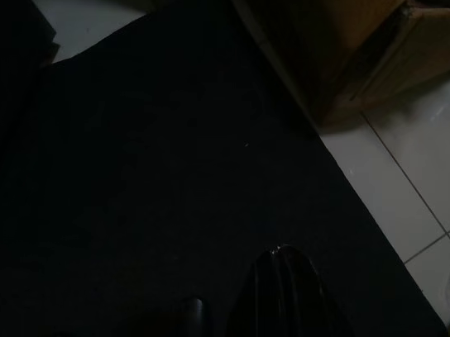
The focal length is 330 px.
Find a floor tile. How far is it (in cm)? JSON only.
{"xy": [395, 206], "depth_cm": 69.3}
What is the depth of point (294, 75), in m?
0.665
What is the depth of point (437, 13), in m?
0.374
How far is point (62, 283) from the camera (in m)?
0.618
